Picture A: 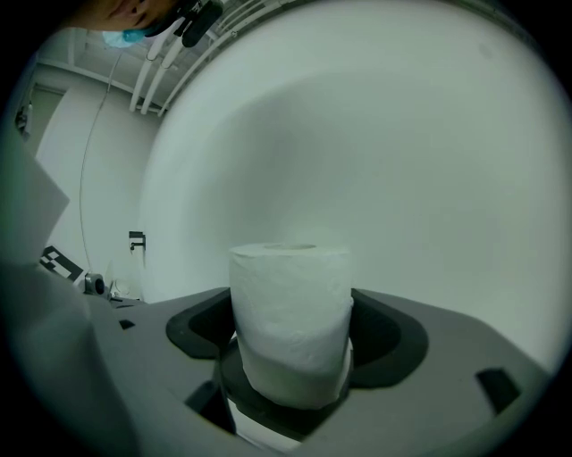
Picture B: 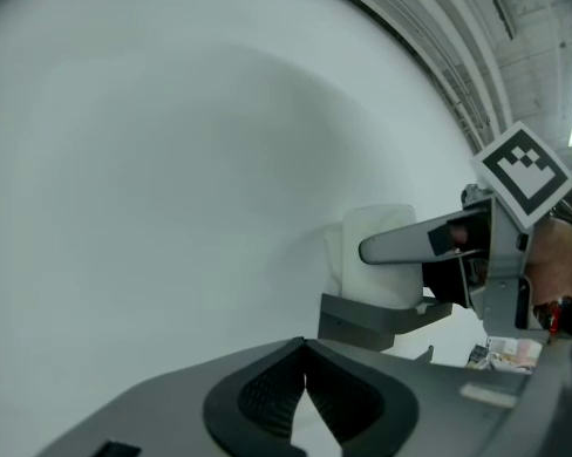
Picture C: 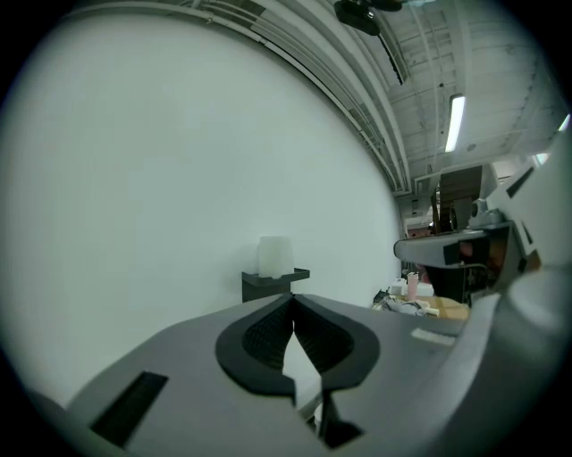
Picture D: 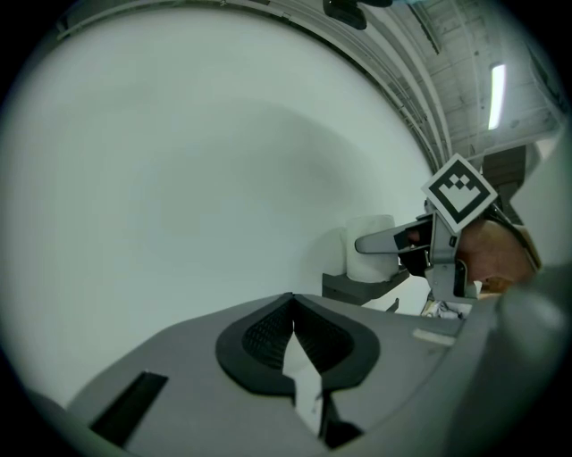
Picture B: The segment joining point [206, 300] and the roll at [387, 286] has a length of 6.8 in.
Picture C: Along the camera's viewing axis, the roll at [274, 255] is 12.4 in out.
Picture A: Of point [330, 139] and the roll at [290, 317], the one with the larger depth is point [330, 139].
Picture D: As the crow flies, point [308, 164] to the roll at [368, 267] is 8.1 in.
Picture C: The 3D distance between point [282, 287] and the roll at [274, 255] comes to 6.2 in.
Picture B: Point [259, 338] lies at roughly 6.2 in from the camera.
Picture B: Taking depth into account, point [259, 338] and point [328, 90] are 14.9 in apart.
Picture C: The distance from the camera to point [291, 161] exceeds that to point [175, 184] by 10.5 in.
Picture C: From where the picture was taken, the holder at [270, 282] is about 11.4 in away.
